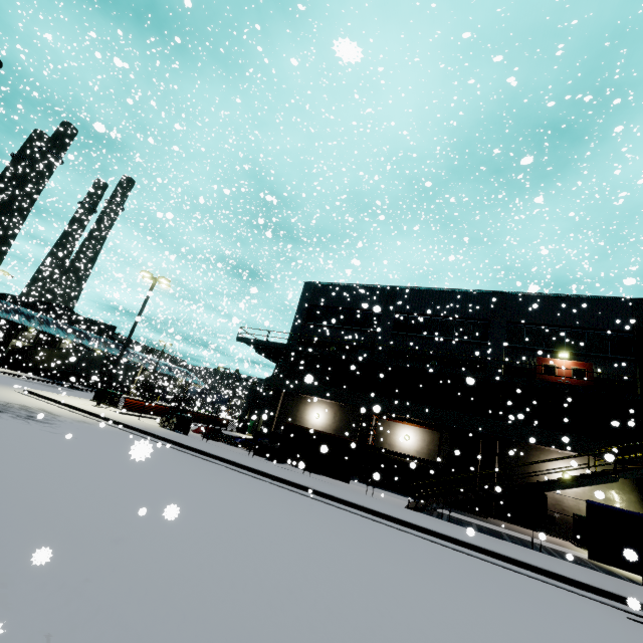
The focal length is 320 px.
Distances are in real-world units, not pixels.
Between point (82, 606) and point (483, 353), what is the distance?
2401 centimetres

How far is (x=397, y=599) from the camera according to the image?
5.59 metres

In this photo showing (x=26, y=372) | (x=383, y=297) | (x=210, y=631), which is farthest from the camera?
(x=26, y=372)

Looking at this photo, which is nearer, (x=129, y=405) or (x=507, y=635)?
(x=507, y=635)

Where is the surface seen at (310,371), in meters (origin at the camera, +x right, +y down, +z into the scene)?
(-0.88, 4.13, 26.70)

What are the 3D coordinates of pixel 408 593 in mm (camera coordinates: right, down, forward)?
(1602, 5009, 5926)

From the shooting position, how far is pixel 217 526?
6723mm

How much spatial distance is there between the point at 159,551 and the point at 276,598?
2.00 meters

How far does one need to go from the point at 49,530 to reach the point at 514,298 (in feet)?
87.3

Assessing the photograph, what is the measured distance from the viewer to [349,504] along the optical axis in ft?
38.6

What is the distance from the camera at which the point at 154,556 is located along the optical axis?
4.88 meters

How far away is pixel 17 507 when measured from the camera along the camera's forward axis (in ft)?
17.4

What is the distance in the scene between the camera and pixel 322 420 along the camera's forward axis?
25094 mm

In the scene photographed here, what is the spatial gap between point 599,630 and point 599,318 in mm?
20379

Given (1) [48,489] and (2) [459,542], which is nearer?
(1) [48,489]

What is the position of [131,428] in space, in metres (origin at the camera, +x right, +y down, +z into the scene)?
(-9.92, 5.57, 16.75)

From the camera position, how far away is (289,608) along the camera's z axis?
4422 millimetres

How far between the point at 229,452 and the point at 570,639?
14.1 meters

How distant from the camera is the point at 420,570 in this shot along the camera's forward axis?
7.34m

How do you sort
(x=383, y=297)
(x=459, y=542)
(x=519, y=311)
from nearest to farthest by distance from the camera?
1. (x=459, y=542)
2. (x=519, y=311)
3. (x=383, y=297)

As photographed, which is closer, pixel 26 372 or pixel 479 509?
pixel 479 509

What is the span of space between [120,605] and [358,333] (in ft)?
78.8

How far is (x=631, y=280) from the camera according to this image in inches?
246
